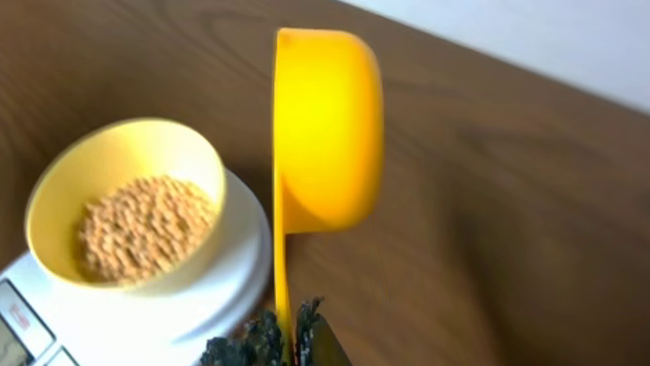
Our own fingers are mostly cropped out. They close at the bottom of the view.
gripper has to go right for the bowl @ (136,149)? no
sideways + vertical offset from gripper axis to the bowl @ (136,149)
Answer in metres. 0.096 metres to the left; 0.027 metres down
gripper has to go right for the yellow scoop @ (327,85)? yes
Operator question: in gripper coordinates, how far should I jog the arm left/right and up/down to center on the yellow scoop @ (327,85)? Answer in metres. 0.013 metres to the right; 0.049 metres up
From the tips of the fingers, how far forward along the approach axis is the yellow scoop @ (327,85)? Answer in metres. around 0.045 metres
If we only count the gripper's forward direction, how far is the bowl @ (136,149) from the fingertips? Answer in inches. around 8.6 inches
